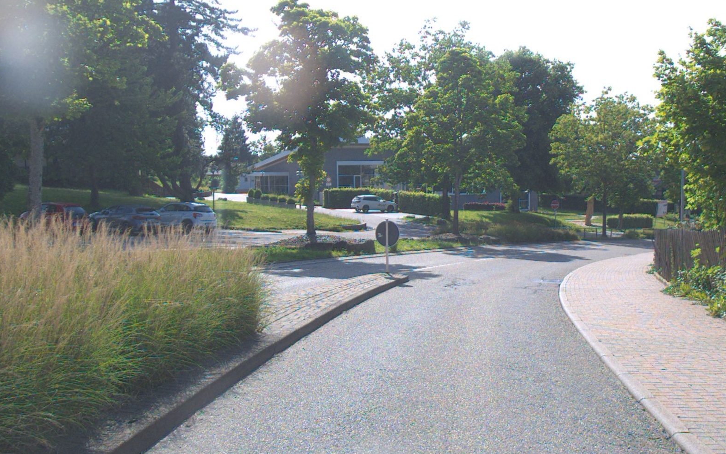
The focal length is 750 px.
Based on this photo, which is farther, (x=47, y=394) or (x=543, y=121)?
(x=543, y=121)

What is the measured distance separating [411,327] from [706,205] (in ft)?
20.5

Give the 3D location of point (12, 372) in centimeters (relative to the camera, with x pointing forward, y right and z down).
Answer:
(372, -170, 67)

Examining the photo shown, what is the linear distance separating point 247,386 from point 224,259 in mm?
1315

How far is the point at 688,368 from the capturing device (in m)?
7.41

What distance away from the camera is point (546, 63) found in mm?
71701

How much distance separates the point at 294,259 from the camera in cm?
2399

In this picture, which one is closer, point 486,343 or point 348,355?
point 348,355

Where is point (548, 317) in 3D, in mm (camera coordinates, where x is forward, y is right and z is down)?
(11545, 2891, 1346)

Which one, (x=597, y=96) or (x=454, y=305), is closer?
(x=454, y=305)

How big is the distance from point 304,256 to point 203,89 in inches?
1227

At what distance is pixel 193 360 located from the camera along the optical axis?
651 cm

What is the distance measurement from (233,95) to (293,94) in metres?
2.36

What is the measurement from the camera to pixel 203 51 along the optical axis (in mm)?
54136

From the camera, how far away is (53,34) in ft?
46.3

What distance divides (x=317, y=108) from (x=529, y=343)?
20.2 meters

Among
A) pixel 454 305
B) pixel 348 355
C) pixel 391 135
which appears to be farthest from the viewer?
pixel 391 135

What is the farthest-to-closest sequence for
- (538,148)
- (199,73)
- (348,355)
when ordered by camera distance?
(538,148)
(199,73)
(348,355)

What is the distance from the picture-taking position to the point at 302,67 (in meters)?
27.0

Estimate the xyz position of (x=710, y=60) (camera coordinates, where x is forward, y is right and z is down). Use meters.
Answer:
(10.50, 5.00, -2.27)

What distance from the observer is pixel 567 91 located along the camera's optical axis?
7200 centimetres

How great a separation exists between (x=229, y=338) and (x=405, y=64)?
179 ft

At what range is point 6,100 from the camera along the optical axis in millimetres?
15026
